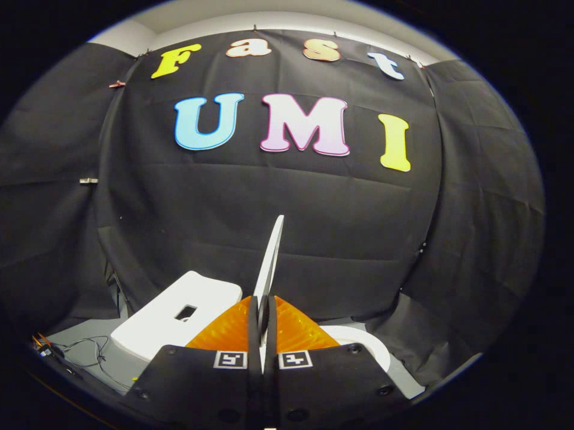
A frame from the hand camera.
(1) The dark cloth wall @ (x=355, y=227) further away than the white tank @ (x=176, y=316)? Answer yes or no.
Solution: Yes
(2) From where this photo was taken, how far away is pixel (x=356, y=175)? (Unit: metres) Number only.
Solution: 0.698
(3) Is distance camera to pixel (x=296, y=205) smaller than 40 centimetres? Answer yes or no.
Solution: No
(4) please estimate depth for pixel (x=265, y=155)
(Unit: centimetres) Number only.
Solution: 68.8
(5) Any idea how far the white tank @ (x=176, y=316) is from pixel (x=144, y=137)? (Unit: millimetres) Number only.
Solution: 885
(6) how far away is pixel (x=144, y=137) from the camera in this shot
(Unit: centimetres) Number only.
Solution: 67.0
